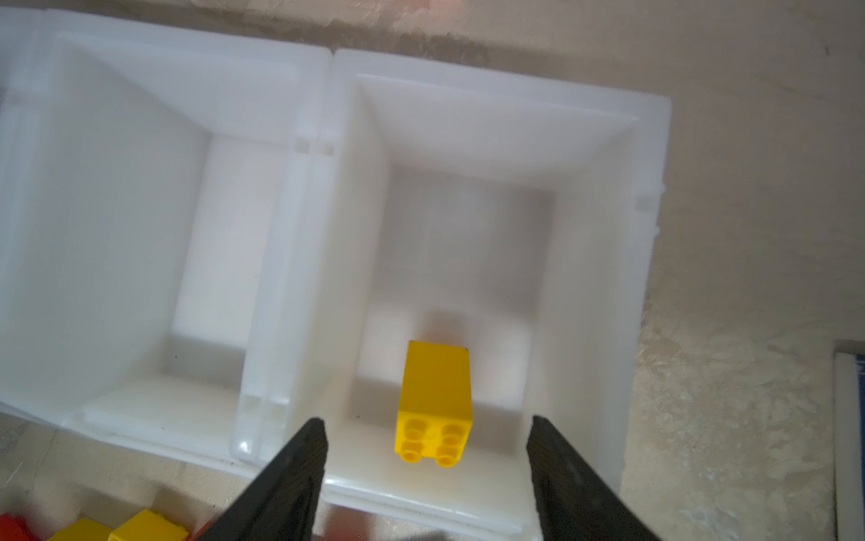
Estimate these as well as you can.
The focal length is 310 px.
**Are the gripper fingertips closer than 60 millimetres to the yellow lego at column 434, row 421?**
yep

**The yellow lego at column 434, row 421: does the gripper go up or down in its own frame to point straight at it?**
down

